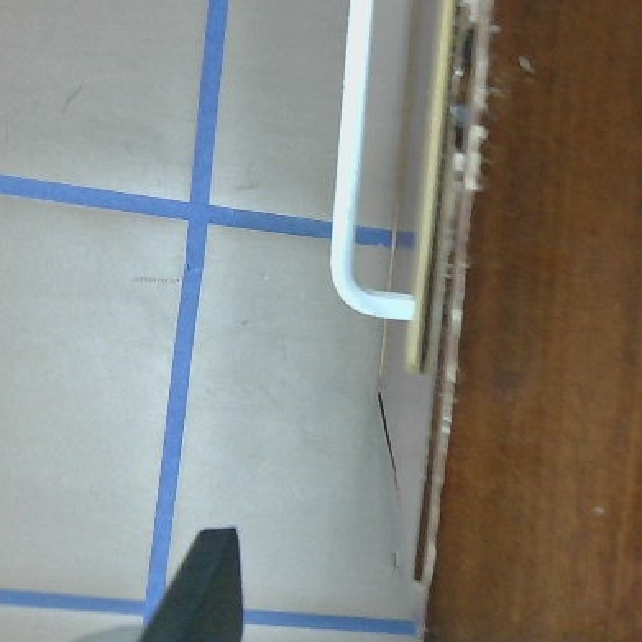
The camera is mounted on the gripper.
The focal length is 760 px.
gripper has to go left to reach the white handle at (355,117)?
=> yes
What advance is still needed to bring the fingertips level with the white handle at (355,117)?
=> approximately 14.5 cm
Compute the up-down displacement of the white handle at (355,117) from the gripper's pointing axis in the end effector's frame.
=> up by 10.0 cm
